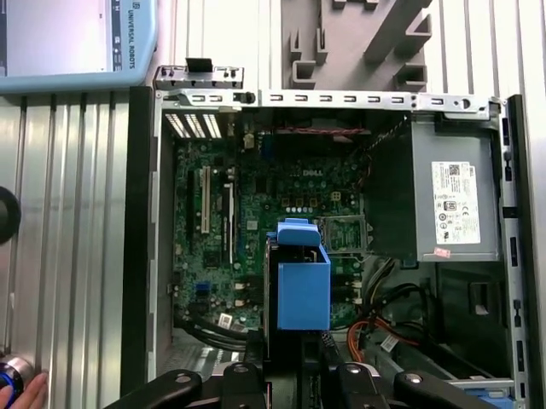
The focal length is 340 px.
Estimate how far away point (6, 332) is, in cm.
43.2
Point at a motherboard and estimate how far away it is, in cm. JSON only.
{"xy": [215, 247], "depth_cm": 43.6}
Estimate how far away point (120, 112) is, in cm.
46.3
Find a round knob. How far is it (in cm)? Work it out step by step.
Location: (10, 209)
Edges: (10, 192), (10, 238)
Size in the image = 238 − 192 = 46 px
Real size ≈ 6.1 cm
Depth = focal length × real size ÷ size in the image = 340 × 6.1 ÷ 46 = 45.1 cm
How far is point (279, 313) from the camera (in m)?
0.12
